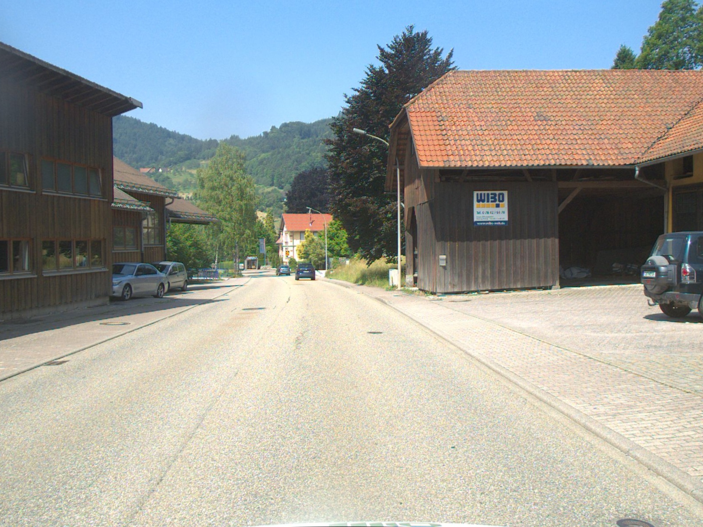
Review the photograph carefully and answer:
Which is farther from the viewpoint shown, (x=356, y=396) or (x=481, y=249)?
(x=481, y=249)

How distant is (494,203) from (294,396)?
20109 mm

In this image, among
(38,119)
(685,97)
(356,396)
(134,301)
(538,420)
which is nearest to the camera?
(538,420)

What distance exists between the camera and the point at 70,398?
8.40 m

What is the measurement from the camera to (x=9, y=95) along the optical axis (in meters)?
20.2

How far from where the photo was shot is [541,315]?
1787cm

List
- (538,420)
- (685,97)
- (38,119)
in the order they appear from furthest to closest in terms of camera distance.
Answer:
(685,97)
(38,119)
(538,420)

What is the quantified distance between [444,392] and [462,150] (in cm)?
1868

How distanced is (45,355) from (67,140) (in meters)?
12.3

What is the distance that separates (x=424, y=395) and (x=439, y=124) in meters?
20.4

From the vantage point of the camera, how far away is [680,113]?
28.4m

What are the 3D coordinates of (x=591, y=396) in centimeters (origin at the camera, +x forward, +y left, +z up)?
(786, -265, -140)

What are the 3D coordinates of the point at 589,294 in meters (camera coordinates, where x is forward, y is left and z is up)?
(23.85, -7.99, -1.00)

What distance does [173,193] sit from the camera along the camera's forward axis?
4278 centimetres

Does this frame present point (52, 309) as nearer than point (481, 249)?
Yes

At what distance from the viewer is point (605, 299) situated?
21876mm

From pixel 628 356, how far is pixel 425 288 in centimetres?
1885

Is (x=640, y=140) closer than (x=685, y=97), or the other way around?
(x=640, y=140)

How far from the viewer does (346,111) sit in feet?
146

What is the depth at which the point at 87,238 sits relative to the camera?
79.7 ft

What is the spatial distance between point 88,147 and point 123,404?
60.6ft

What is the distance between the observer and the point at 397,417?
701 cm

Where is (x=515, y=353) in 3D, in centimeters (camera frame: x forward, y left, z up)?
(1155, -266, -139)
